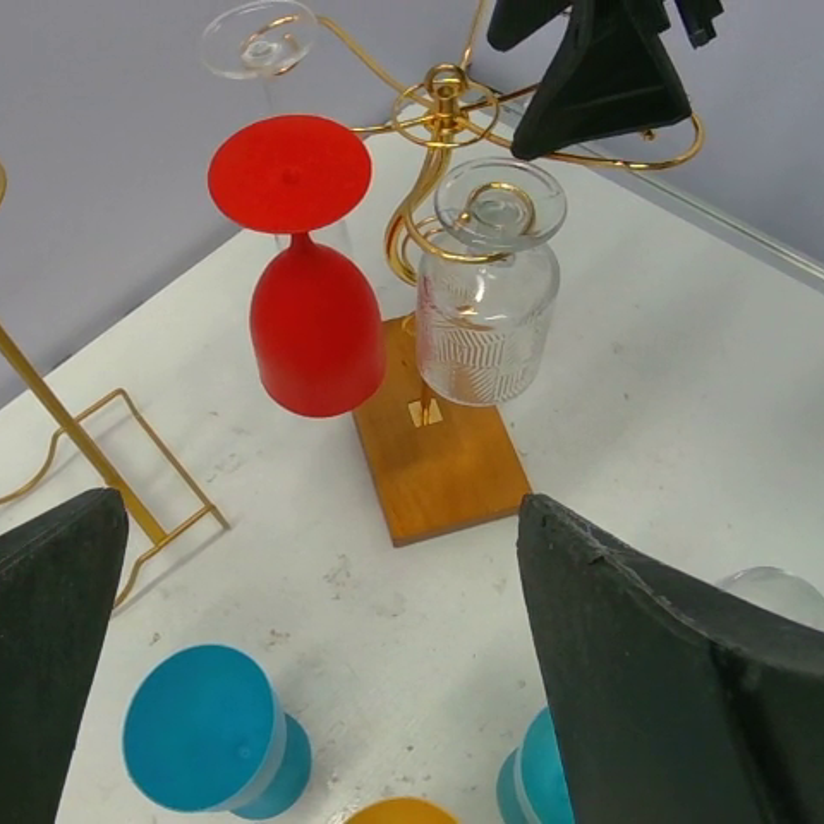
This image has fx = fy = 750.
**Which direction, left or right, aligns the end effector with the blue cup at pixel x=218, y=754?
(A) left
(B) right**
A

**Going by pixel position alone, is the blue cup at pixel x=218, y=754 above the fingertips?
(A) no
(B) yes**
A

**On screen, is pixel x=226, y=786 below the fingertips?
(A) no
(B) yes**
B

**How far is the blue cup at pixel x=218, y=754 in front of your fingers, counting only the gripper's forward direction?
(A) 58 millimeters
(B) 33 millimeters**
B

